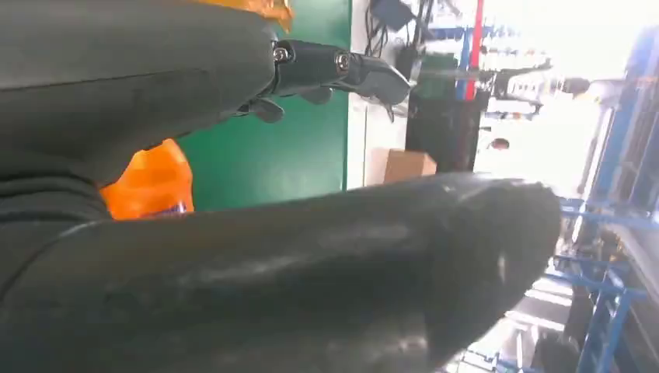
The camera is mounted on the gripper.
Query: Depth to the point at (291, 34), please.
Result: 53.5 cm
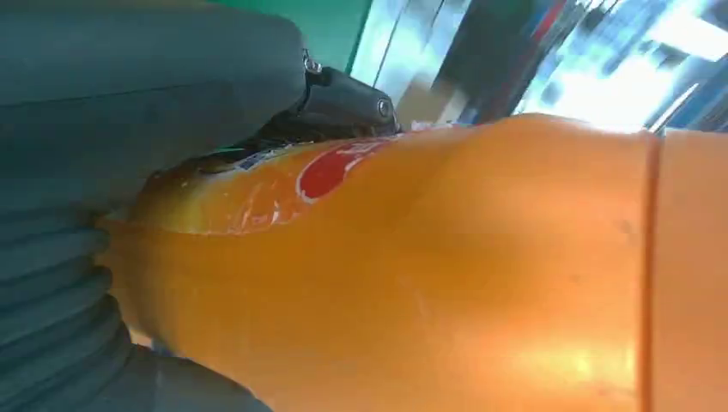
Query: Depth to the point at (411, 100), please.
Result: 107.1 cm
